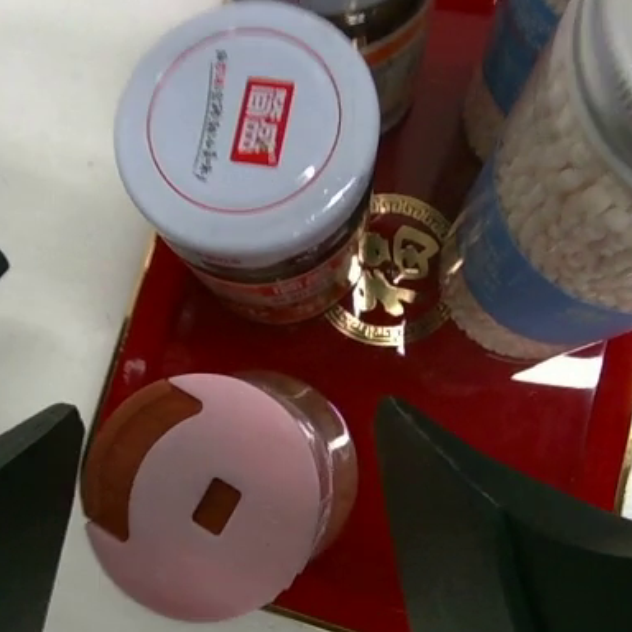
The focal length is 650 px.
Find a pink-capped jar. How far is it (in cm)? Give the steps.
Pixel: (214, 499)
Edge pixels: (216, 375), (223, 620)
Apparent size = sqrt((223 - 216)^2 + (620 - 375)^2) = 245 px
Real size: about 4.5 cm
Distance = focal length * real size / apparent size = 650 * 4.5 / 245 = 11.9 cm
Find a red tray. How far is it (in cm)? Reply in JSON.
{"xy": [509, 415], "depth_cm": 21.7}
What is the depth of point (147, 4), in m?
0.265
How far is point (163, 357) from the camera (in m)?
0.237
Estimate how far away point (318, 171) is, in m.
0.140
